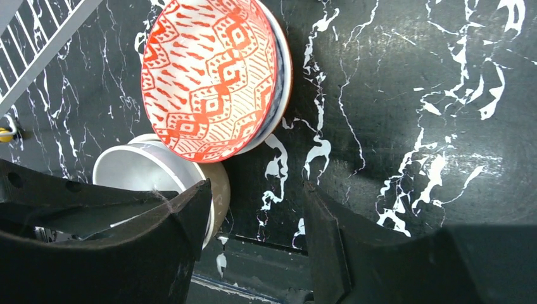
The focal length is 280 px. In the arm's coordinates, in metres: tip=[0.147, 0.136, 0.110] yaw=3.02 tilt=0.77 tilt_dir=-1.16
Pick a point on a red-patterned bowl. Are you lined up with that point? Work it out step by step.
Red-patterned bowl: pixel (209, 66)
Going straight down, the gripper lands at: (310, 151)
Offset right in the image ≈ -0.080 m
Offset up in the image ≈ 0.071 m
Image right, in the arm's axes = (cos(yaw), sin(yaw)) = (cos(3.02), sin(3.02)) = (-0.993, 0.121)
Image up, in the arm's axes = (-sin(yaw), cos(yaw)) = (-0.121, -0.993)
Move = offset right × image right + offset up × image up = -0.080 × (-0.993, 0.121) + 0.071 × (-0.121, -0.993) = (0.071, -0.080) m
Target = tip + move = (0.147, 0.136) + (0.071, -0.080) = (0.218, 0.056) m
Distance to move = √(0.071² + (-0.080)²) = 0.107 m
Lined up (within 0.02 m)? 0.107 ≥ 0.02, so no
